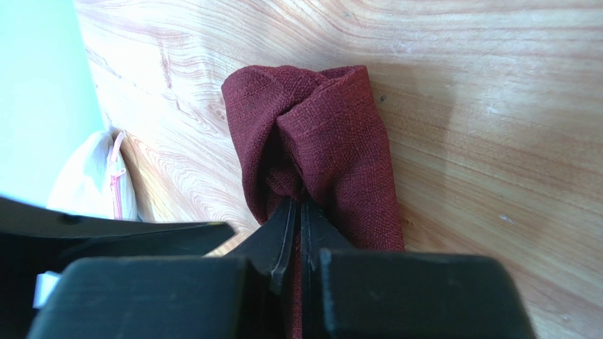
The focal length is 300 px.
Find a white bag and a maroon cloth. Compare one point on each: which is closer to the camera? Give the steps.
White bag: at (93, 189), depth ≈ 42.8 cm
Maroon cloth: at (308, 134), depth ≈ 11.1 cm
Compare the depths: 11.1 < 42.8
Answer: maroon cloth
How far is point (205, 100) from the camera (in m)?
0.221
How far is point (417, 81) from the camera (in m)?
0.103
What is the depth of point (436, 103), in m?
0.100
